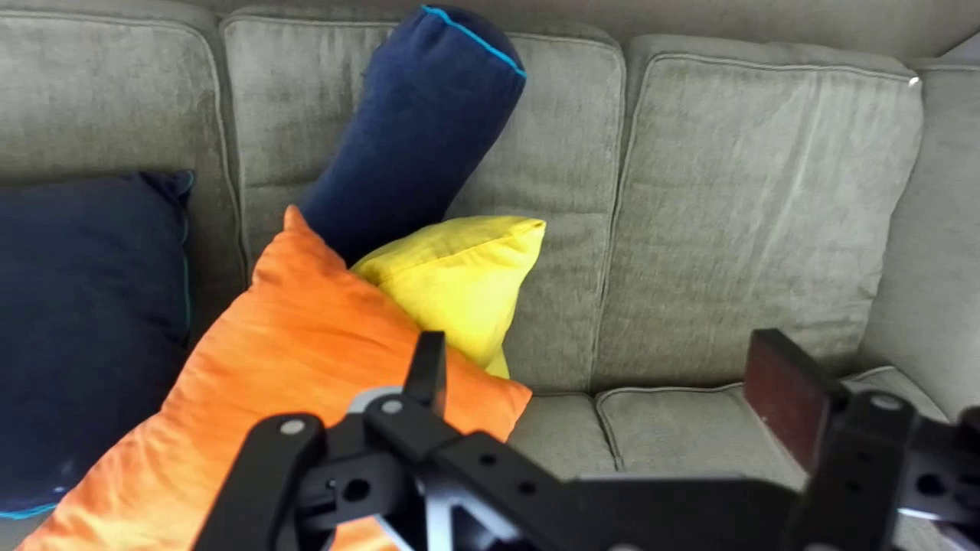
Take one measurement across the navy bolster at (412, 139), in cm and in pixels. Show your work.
True span ≈ 15.8 cm
Edge pixels: (359, 103), (468, 177)
Apparent span = sqrt((468 - 359)^2 + (177 - 103)^2) = 132 px
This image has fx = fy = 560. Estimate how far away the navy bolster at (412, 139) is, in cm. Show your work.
Depth = focal length * true span / apparent span = 560 * 15.8 / 132 = 67.0 cm
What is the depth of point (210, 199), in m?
0.78
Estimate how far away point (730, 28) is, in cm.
113.1
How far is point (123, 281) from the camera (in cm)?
63.8
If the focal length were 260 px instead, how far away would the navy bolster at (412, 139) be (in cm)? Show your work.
Depth = focal length * true span / apparent span = 260 * 15.8 / 132 = 31.1 cm
